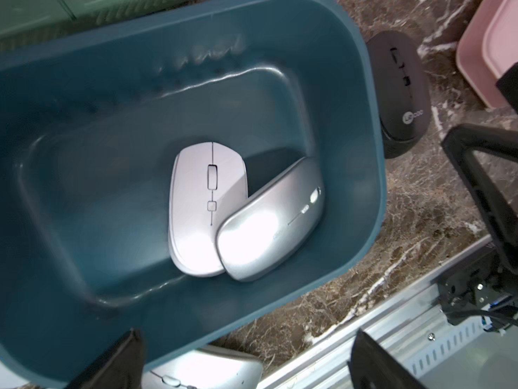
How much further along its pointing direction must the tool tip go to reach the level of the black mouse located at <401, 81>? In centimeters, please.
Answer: Counting only the direction the gripper points, the black mouse located at <401, 81> is ahead of the jaw tips by 15.6 centimeters.
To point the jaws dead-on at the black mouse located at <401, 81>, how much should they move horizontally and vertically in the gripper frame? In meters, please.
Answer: Aligning the claw with the black mouse located at <401, 81> in the tool frame takes 0.129 meters to the right and 0.089 meters up.
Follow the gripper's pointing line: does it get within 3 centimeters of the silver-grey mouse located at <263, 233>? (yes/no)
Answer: Yes.
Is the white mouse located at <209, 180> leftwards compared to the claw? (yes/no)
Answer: Yes.
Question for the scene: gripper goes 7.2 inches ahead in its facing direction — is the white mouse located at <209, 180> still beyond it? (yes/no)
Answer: No.
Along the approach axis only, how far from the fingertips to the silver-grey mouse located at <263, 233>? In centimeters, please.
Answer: Moving straight along its axis, the tool tip reaches the level of the silver-grey mouse located at <263, 233> after 8.0 centimeters.
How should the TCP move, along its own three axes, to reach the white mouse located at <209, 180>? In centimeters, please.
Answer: The fingertips will meet the white mouse located at <209, 180> after a gripper-frame move of 2.6 centimeters to the left, 2.9 centimeters up and 9.9 centimeters forward.
